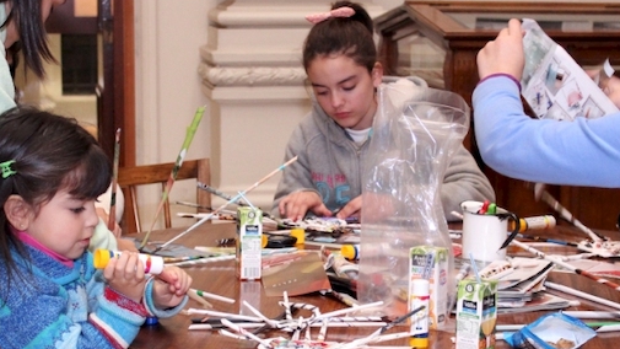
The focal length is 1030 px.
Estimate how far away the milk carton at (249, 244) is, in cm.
203.3
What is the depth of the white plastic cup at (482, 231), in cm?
206.1
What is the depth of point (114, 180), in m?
2.189
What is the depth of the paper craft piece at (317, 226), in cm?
247.9
